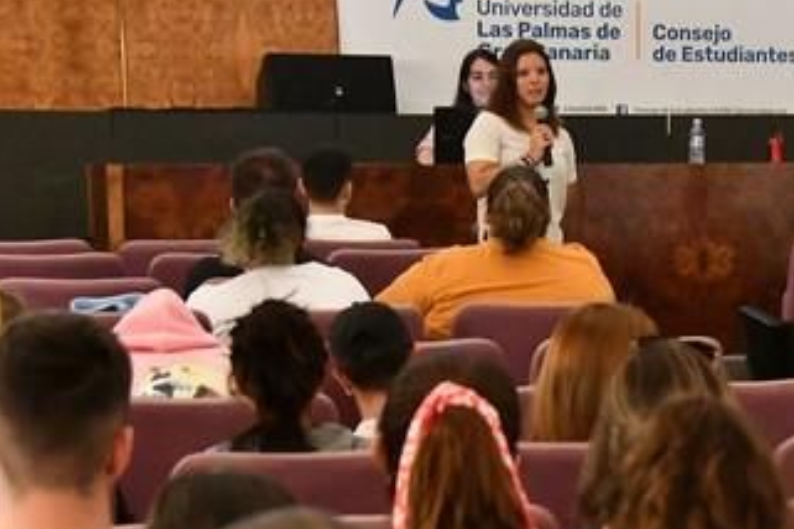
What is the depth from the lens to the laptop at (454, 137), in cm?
1026.6
